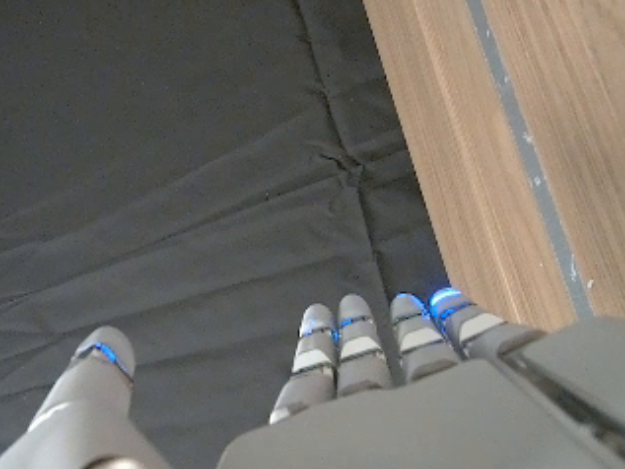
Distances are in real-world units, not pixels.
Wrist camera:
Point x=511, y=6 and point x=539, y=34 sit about 2.8 centimeters from each other.
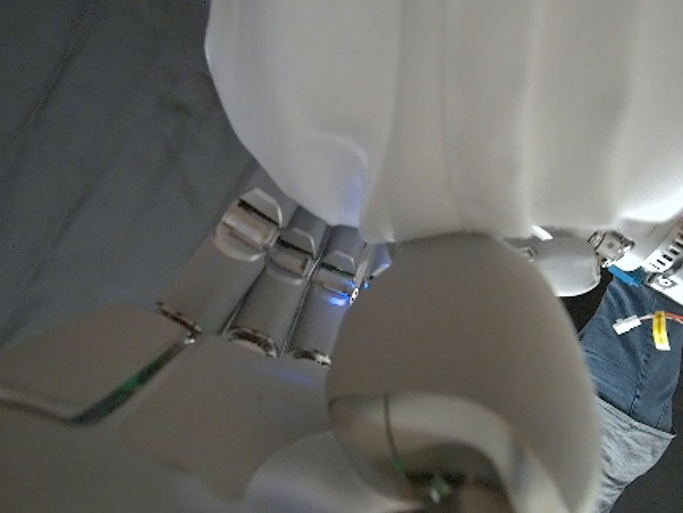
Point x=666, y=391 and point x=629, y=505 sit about 76.9 centimeters from each other.
